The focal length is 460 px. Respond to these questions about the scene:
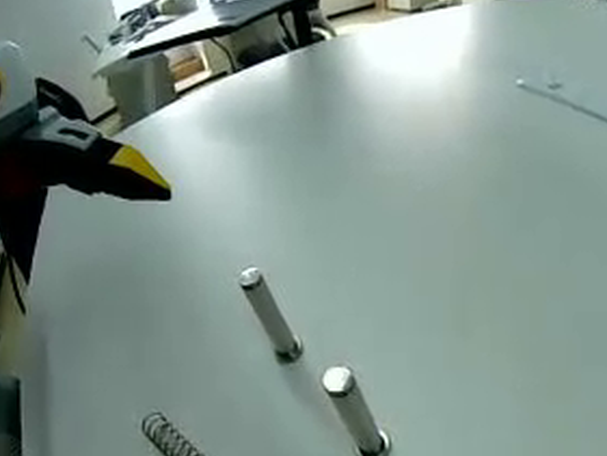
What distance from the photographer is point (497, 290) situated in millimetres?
239

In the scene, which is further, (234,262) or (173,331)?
(234,262)

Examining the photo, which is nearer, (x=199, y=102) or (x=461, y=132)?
(x=461, y=132)

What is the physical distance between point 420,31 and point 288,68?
9.25 inches

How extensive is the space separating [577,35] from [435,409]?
0.678 m

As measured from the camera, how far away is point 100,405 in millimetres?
267

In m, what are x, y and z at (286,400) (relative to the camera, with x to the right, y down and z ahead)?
(-0.012, 0.087, 0.227)

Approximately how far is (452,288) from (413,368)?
5.8 cm

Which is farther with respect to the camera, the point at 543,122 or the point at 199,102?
the point at 199,102

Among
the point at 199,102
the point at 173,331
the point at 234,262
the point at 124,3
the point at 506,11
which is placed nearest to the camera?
the point at 173,331

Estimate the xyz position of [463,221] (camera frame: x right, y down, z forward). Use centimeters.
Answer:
(10.7, -0.5, 29.6)

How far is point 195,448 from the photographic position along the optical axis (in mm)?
215

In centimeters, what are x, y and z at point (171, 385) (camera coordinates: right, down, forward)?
(-8.5, 8.9, 26.0)

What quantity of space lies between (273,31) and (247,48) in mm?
178

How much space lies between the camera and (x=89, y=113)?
4.003m

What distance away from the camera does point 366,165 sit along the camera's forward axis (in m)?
0.390

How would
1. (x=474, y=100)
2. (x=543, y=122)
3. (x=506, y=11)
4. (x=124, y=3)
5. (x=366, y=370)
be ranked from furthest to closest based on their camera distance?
(x=124, y=3) → (x=506, y=11) → (x=474, y=100) → (x=543, y=122) → (x=366, y=370)

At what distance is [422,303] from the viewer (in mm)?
249

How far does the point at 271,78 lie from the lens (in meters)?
0.682

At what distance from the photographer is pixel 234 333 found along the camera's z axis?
0.276m

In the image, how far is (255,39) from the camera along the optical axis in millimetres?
2498

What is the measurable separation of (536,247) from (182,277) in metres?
0.252

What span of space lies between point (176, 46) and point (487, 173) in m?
0.643
